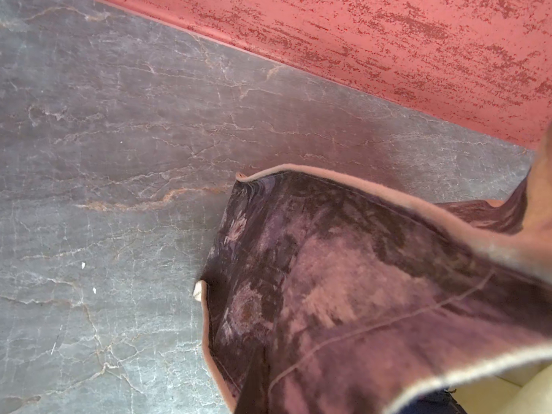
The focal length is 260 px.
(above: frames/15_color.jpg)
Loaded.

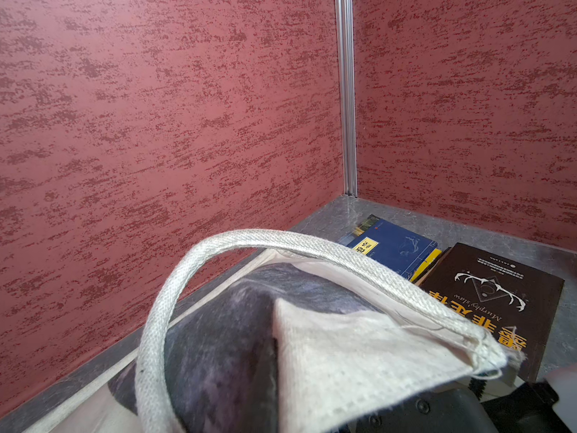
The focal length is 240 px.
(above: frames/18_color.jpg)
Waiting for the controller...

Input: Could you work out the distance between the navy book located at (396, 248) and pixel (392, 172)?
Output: 363mm
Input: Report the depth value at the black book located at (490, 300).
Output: 380mm
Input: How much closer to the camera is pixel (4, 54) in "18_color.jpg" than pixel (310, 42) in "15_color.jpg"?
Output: 153mm
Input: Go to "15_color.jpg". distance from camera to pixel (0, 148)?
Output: 288mm
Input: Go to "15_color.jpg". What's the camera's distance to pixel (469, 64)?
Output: 463mm
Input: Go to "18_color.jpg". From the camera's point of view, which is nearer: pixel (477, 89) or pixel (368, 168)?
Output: Pixel (477, 89)
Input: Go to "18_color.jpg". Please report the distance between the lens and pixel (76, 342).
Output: 446mm
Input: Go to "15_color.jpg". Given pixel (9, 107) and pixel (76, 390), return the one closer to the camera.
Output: Pixel (76, 390)
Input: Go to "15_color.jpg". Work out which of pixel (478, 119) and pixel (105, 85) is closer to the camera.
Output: Pixel (105, 85)
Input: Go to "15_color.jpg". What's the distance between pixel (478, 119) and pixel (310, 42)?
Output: 417mm
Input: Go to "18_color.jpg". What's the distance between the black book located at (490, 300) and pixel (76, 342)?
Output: 717mm
